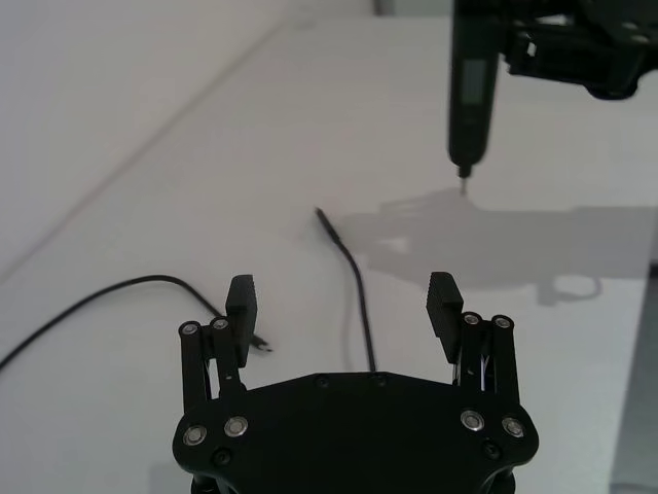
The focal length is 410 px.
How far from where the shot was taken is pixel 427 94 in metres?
0.496

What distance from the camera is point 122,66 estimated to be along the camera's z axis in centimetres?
45.7

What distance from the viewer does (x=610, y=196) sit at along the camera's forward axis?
1.111 feet

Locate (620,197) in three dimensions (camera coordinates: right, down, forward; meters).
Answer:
(0.245, -0.043, 0.336)

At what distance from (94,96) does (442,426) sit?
1.594 ft

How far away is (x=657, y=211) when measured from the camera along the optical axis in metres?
0.321

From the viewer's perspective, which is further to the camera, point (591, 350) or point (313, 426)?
point (591, 350)

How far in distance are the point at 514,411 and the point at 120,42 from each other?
1.713ft

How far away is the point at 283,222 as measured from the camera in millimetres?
359

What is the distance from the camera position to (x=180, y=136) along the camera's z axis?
48.4 centimetres

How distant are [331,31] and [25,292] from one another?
57.7 cm

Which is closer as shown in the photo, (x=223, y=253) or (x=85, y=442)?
(x=85, y=442)

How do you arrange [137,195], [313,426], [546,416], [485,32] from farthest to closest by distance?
[137,195] > [546,416] > [485,32] > [313,426]

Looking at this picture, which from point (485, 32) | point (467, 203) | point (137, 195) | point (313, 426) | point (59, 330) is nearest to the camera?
point (313, 426)

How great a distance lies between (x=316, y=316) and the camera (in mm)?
290

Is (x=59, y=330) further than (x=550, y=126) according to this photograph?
No

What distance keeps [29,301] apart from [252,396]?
0.325 m

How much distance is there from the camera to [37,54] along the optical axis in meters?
0.378

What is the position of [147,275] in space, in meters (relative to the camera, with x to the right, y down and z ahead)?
(-0.149, 0.022, 0.332)

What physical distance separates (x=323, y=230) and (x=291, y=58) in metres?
0.376

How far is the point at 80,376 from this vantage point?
0.917 ft

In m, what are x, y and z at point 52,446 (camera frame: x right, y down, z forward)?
(-0.173, 0.124, 0.251)

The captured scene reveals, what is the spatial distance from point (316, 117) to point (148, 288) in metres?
0.279
